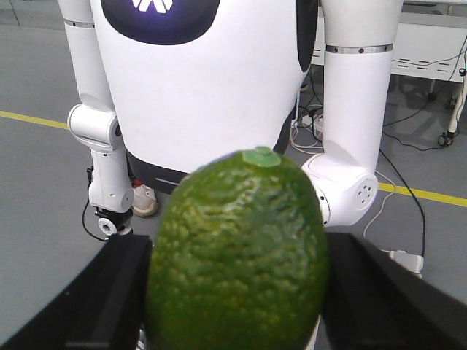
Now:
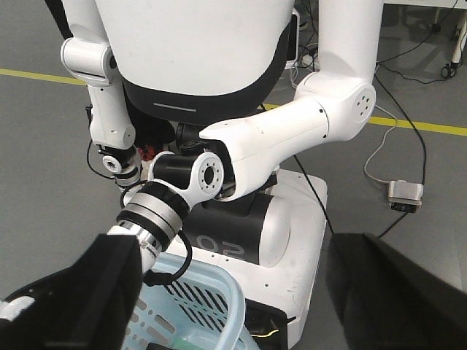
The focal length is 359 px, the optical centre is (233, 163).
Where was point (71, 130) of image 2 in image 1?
[69, 177]
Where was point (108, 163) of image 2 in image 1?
[103, 226]
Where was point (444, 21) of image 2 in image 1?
[440, 91]
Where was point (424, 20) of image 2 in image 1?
[420, 88]
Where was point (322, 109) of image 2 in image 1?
[323, 196]
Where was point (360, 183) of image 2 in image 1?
hidden
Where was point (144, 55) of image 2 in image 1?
[150, 134]
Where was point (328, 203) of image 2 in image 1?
hidden
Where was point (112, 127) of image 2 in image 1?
[111, 190]
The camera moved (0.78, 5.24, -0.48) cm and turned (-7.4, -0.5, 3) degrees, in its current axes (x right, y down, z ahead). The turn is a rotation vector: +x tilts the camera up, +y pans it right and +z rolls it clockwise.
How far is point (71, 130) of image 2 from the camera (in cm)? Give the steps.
Same point in image 1: (69, 177)
Lens distortion: small
Without the rotation = (69, 177) rotated by (7.4, 0.5, -3) degrees = (72, 139)
Disparity in y = 139 − 130 = 9 px, too small to triangulate
Depth ≈ 194.7 cm
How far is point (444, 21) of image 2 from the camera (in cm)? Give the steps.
Same point in image 1: (440, 91)
Lens distortion: small
Without the rotation = (440, 91) rotated by (7.4, 0.5, -3) degrees = (447, 29)
Disparity in y = 29 − 21 = 8 px, too small to triangulate
Depth ≈ 242.6 cm
